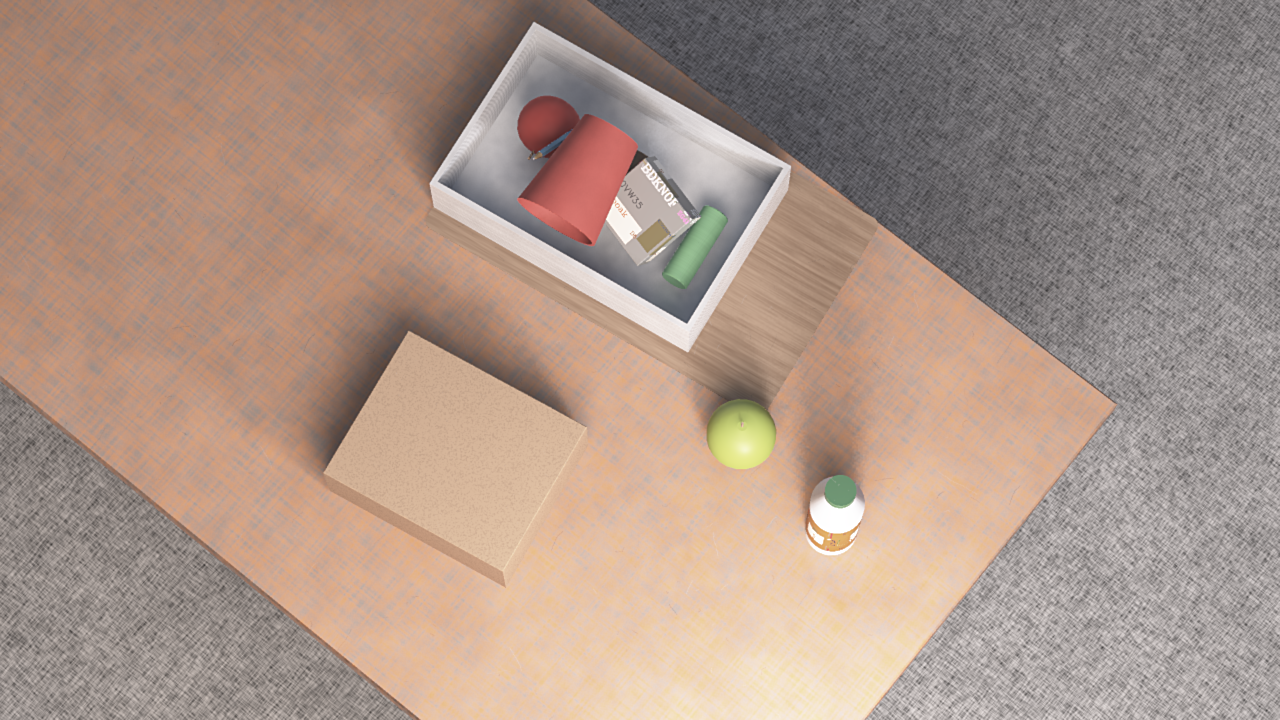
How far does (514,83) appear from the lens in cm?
347.0

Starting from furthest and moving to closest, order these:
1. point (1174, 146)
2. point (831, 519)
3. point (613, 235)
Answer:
point (1174, 146)
point (613, 235)
point (831, 519)

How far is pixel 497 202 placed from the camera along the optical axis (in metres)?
3.455

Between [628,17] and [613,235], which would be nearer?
[613,235]

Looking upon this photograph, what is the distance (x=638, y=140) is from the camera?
347.3 centimetres

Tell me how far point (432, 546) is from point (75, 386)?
0.397m

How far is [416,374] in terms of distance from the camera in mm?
3331

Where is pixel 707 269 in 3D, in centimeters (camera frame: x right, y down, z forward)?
(6.8, -9.1, 343.6)

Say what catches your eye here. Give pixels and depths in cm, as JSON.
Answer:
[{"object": "box", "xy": [456, 458], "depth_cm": 330.8}, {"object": "bottle", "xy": [834, 515], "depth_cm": 323.3}]

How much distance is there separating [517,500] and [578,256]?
0.286 metres

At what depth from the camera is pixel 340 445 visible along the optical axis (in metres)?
3.312

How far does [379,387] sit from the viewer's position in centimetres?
332.7

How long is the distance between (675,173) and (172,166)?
0.513m

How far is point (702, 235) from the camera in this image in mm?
3416

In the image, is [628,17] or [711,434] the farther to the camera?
[628,17]

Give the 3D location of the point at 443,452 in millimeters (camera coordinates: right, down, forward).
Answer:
(-191, 90, 3310)

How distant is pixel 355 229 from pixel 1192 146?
117.2 cm

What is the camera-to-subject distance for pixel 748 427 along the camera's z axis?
3.329 metres
